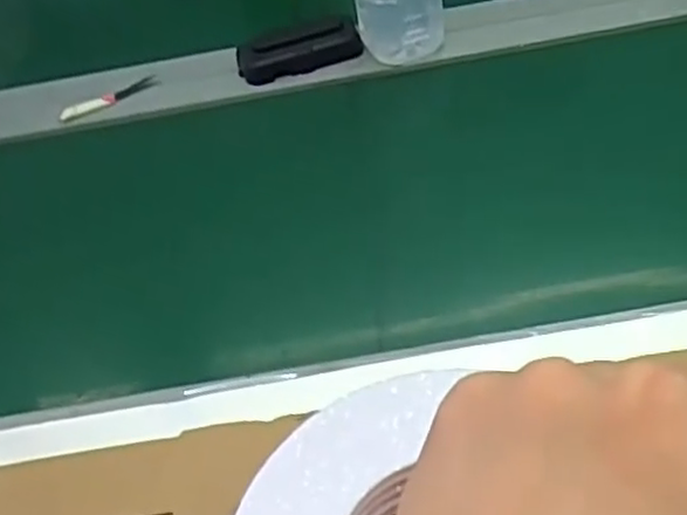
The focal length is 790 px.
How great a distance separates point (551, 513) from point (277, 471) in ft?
0.70

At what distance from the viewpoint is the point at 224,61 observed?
709 millimetres

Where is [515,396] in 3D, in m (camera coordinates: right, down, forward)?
(0.038, 0.031, 0.175)

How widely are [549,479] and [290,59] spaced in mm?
567

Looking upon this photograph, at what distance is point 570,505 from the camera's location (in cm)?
15.7

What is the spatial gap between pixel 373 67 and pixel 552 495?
55.9 centimetres

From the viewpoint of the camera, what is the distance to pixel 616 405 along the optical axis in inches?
6.30

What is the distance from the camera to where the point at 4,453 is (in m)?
0.45

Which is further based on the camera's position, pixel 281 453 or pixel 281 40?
pixel 281 40

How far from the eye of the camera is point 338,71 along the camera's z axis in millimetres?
679

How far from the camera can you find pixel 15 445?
451 millimetres

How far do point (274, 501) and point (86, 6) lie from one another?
0.86 meters

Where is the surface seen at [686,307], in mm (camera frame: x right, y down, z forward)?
(197, 29, 451)

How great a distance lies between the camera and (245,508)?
34.5 centimetres

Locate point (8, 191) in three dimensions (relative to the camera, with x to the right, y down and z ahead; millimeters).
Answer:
(-256, -51, 614)

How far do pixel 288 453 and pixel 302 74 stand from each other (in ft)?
1.33

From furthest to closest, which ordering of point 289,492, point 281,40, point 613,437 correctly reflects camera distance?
1. point 281,40
2. point 289,492
3. point 613,437

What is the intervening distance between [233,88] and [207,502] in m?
0.38

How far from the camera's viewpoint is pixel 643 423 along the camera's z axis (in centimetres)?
15.7

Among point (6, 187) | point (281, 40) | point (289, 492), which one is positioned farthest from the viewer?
point (281, 40)

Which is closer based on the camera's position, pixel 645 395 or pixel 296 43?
pixel 645 395

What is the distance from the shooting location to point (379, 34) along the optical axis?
2.172ft

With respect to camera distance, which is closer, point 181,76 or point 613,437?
point 613,437
